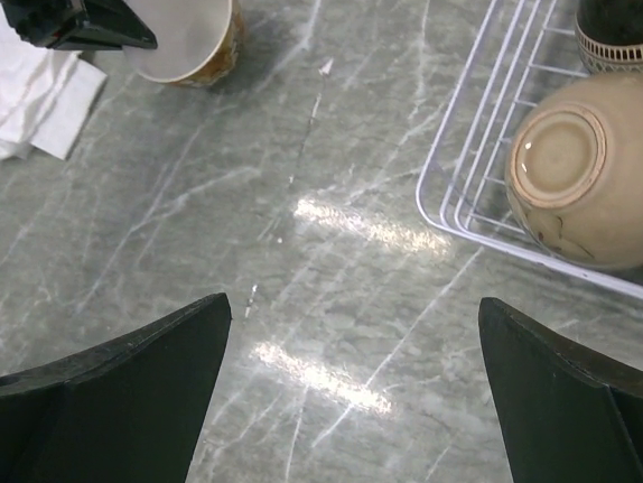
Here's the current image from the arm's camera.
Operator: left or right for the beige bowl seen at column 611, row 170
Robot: right
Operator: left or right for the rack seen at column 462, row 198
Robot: right
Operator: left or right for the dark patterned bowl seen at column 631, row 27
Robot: right
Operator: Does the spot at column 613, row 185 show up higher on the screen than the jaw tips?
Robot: yes
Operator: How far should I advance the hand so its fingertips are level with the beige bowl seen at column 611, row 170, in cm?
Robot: roughly 8cm
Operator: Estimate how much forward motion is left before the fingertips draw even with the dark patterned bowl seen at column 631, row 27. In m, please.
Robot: roughly 0.17m
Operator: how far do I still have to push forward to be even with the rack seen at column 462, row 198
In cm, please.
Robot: roughly 17cm
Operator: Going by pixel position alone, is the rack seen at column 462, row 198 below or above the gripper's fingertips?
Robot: above
